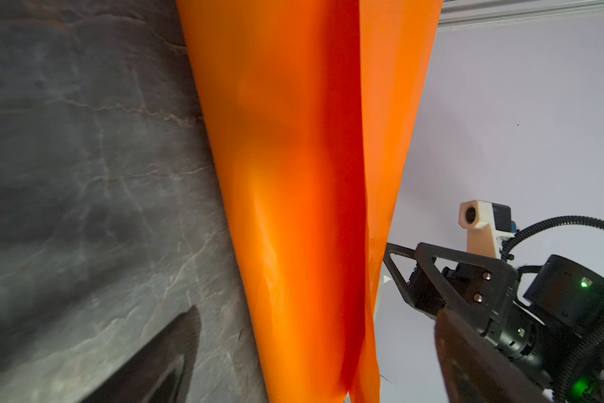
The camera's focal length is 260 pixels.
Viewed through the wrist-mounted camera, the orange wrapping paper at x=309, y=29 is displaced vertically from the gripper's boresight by 9.0 cm up.
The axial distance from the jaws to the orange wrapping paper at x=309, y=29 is 5.8 cm.
